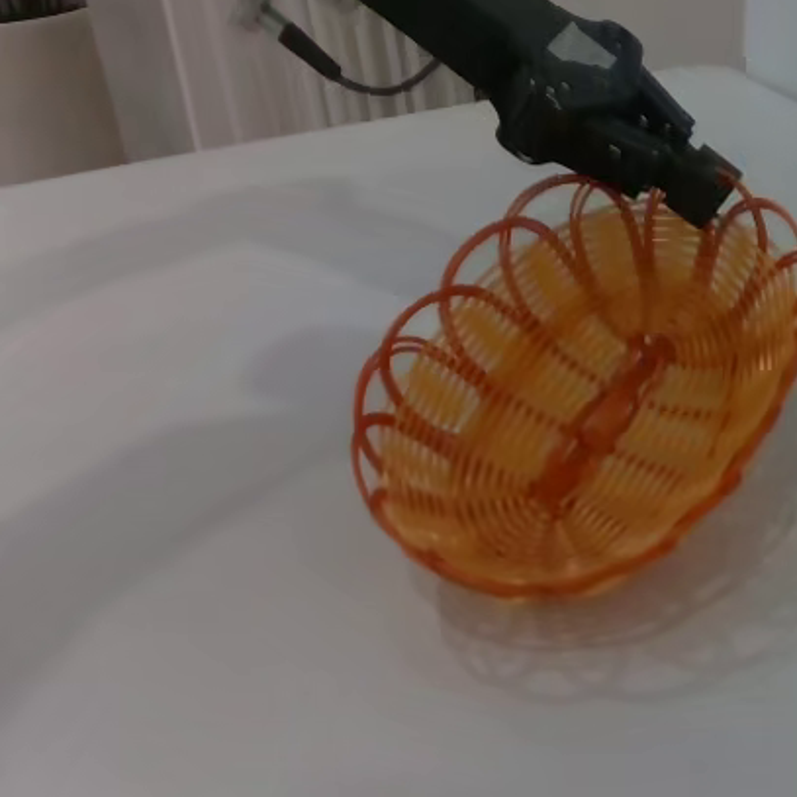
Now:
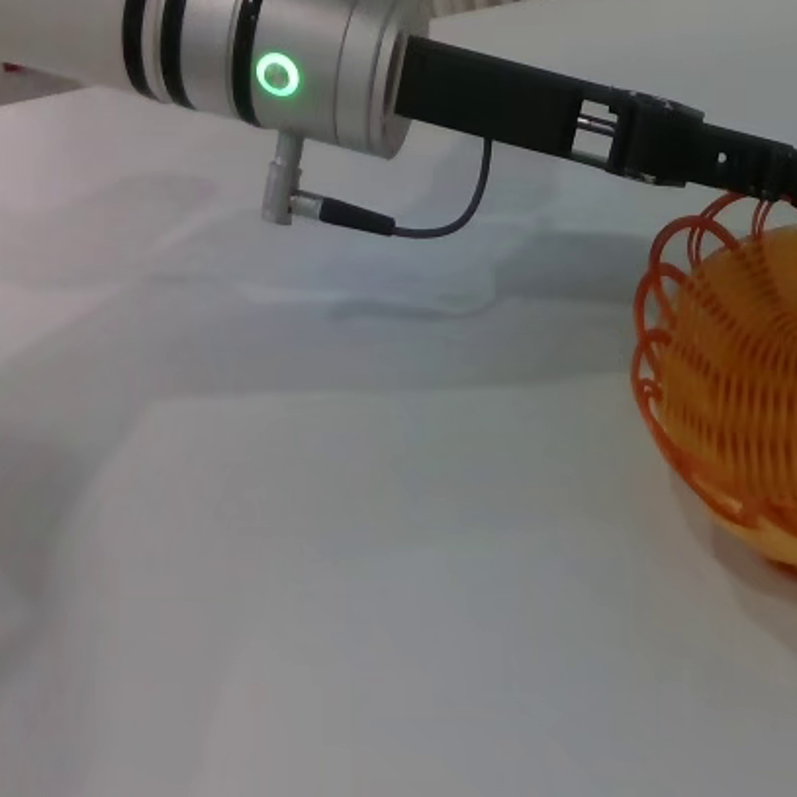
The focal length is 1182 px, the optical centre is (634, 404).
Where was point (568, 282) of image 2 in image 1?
hidden
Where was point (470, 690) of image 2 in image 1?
[363, 765]
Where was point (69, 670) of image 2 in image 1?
out of view
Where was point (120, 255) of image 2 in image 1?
[16, 355]
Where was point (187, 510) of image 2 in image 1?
[83, 601]
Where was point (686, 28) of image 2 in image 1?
hidden
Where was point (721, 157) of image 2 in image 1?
moved
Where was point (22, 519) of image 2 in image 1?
out of view
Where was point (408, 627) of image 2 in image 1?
[303, 708]
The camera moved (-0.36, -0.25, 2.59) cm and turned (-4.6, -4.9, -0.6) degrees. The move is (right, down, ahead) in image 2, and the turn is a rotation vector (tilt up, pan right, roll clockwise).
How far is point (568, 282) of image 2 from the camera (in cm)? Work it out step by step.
Match in image 1: hidden, so can't triangulate
Estimated depth: about 43.0 cm
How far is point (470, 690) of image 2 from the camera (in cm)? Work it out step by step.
Match in image 1: (363, 765)
Lens distortion: small
Corrected for the turn = (363, 765) rotated by (4.6, 4.9, 0.6) degrees = (469, 657)
Parallax in y = 657 - 690 = -33 px
Pixels from centre = 657 - 404 = 253 px
Depth = (focal length * move down - pixels from centre * move ahead) / parallax = (1182 * (-0.25) - 253 * 2.59) / (-33) = (-295.5 - 655.27) / (-33) = -950.77 / (-33) = 28.8 cm
